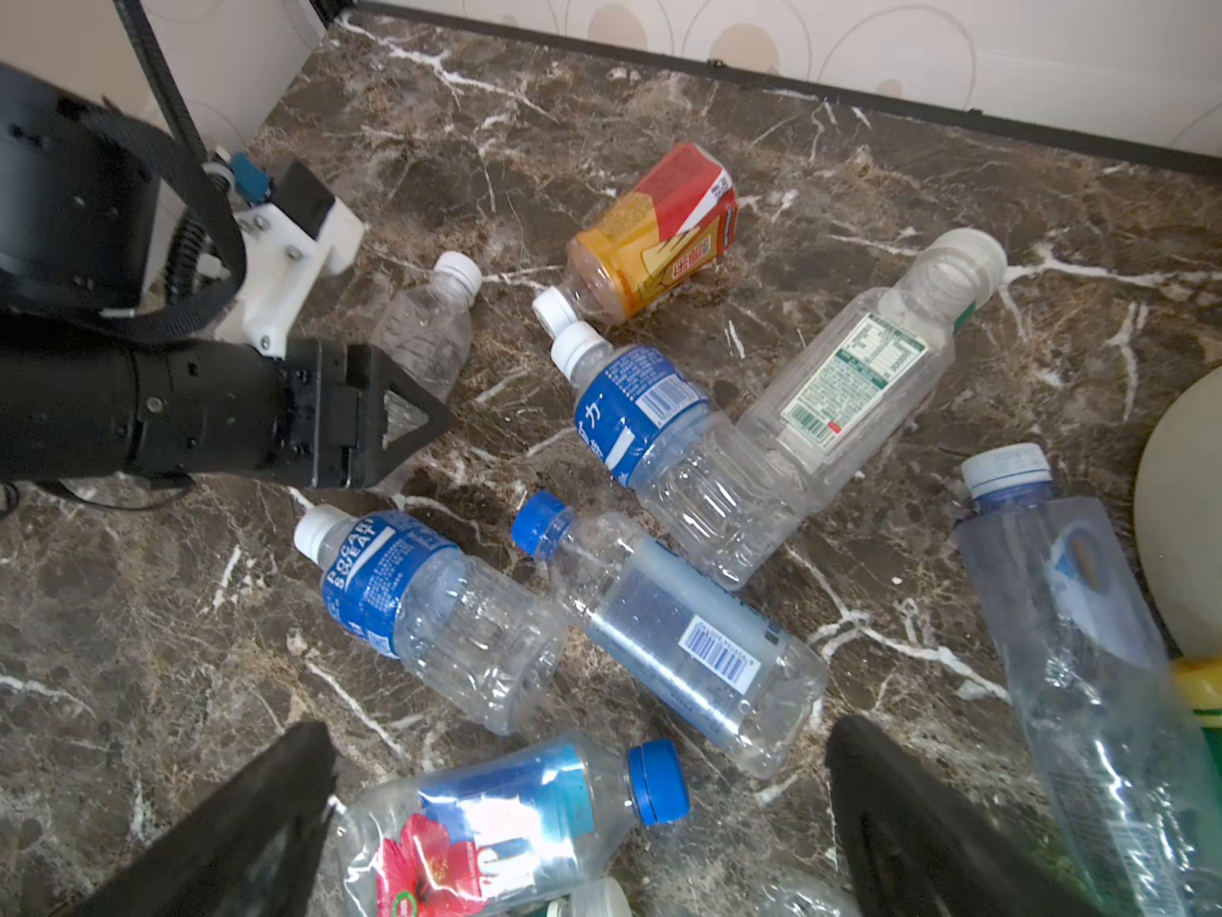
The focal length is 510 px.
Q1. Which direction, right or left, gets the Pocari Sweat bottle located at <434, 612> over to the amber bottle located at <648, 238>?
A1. Right.

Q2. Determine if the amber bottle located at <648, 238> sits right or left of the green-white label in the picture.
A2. Left.

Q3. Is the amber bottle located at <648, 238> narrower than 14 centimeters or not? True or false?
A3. True.

